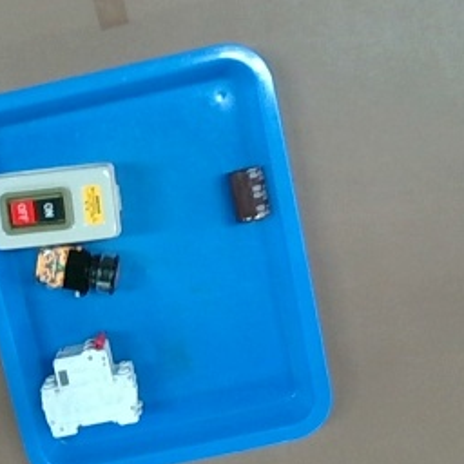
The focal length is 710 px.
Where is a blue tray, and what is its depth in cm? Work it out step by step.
Location: (212, 319)
Endpoints: (101, 73), (186, 459)
Size in the image = sqrt((186 - 101)^2 + (459 - 73)^2) = 395 px
Real size: about 32.7 cm
Distance from the camera = focal length * real size / size in the image = 710 * 32.7 / 395 = 58.8 cm
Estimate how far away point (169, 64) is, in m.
0.552
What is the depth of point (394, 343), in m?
0.611
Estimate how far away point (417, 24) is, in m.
0.568
